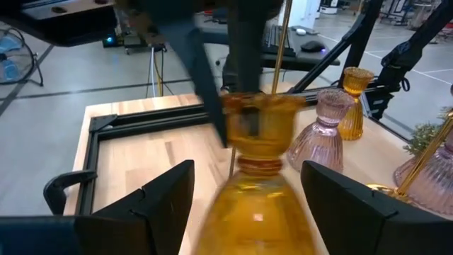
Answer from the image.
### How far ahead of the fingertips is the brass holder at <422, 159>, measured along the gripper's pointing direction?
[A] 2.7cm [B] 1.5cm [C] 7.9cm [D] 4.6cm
C

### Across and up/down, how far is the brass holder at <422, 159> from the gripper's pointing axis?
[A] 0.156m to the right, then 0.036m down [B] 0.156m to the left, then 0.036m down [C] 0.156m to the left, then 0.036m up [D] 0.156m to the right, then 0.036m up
A

